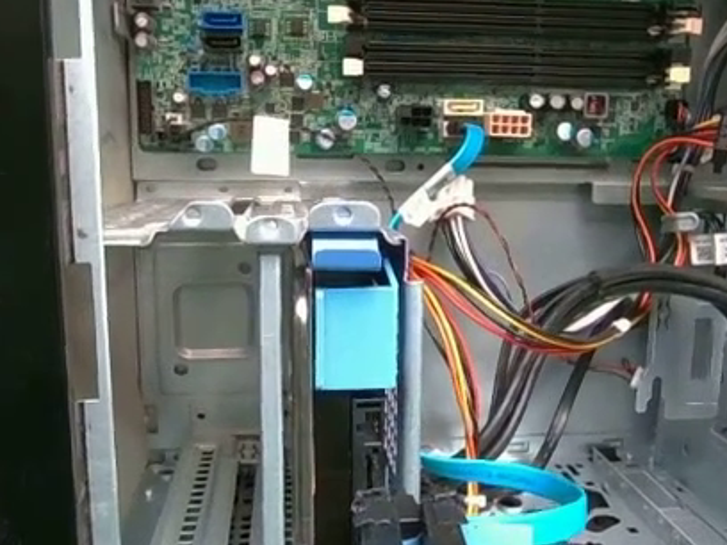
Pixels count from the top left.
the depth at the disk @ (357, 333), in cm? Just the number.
18.1
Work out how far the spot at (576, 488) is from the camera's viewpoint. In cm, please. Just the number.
21.3
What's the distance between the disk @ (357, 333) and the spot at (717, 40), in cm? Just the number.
25.0
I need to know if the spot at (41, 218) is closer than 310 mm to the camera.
Yes.
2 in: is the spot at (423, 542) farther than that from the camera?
Yes.
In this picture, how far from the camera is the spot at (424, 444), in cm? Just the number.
35.1
